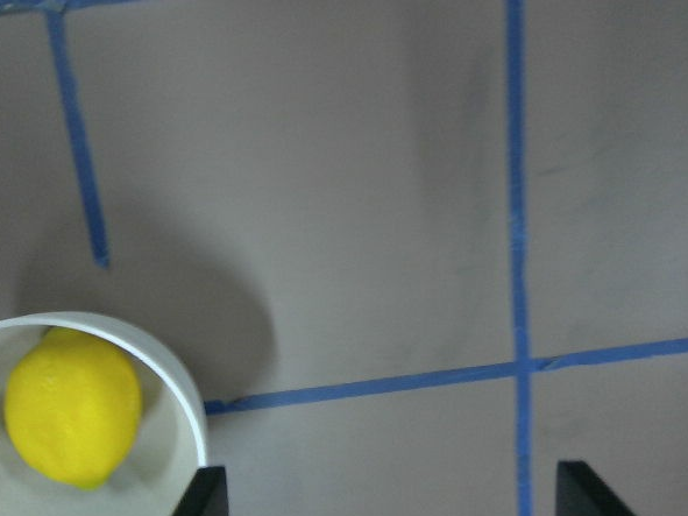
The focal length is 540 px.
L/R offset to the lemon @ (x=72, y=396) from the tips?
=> 153 millimeters left.
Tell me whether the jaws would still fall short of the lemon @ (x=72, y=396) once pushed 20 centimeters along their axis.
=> No.
